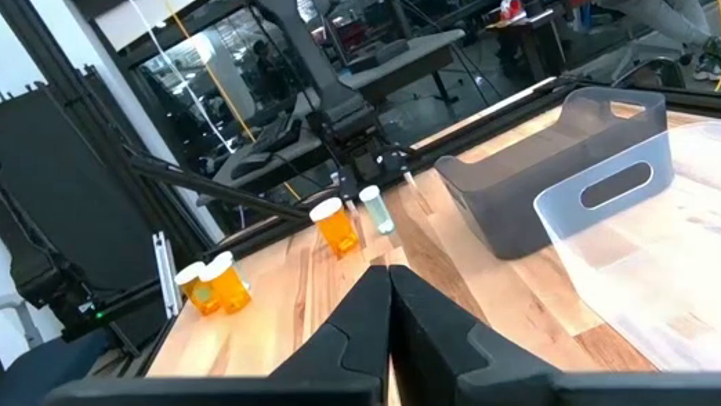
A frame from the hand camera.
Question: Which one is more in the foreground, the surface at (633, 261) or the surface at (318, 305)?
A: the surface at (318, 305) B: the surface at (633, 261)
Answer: B

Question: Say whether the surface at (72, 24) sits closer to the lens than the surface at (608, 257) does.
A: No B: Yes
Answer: A

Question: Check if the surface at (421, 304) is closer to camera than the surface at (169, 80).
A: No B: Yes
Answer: B

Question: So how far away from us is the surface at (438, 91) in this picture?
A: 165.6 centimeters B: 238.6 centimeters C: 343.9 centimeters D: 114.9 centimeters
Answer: C

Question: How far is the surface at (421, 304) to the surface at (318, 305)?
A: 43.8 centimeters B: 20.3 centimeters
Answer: A

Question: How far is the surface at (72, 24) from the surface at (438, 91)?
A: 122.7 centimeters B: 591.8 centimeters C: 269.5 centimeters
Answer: C

